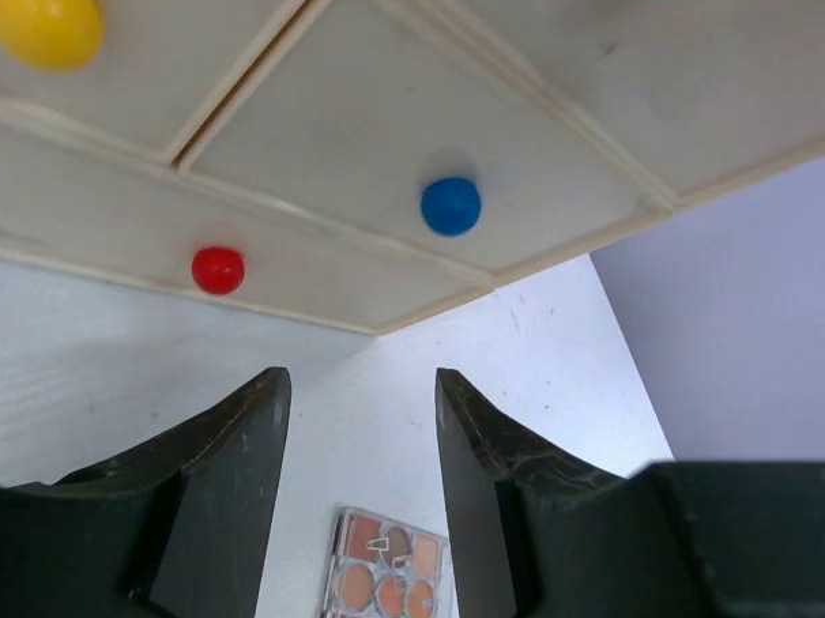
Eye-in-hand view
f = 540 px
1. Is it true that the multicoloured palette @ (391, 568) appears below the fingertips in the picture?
Yes
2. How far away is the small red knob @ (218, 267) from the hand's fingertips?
About 7.6cm
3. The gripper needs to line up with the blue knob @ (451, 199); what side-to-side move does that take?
2.7cm to the right
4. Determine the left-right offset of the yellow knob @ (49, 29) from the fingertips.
5.3cm to the left
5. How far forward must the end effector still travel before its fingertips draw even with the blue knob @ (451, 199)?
About 4.9cm
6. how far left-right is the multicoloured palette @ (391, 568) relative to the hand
1.1cm to the right
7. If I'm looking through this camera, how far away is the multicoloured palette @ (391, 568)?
About 25.0cm
